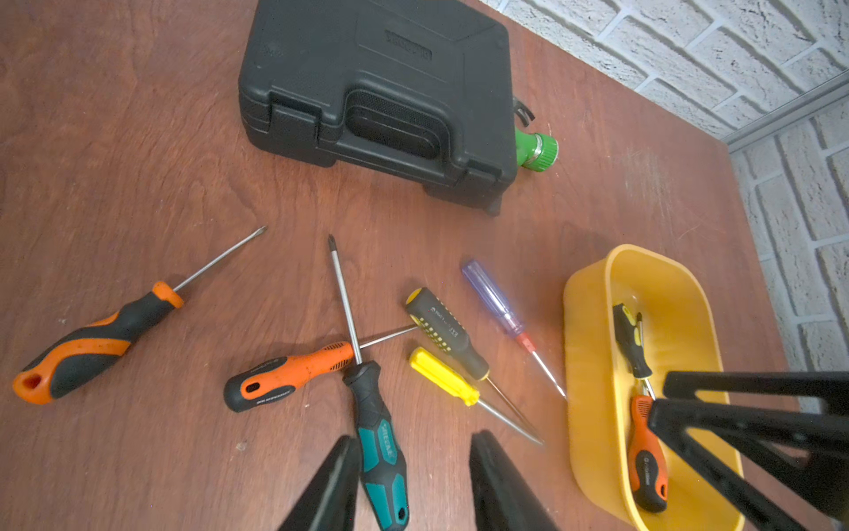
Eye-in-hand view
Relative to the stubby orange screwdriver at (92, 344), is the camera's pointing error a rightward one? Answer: yes
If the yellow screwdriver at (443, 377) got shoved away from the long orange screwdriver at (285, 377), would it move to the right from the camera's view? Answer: yes
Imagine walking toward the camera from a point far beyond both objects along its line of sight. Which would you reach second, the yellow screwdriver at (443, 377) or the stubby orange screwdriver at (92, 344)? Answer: the stubby orange screwdriver
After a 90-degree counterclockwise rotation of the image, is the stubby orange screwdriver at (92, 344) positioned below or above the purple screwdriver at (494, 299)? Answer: below
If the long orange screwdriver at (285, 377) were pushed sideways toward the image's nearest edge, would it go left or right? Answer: left
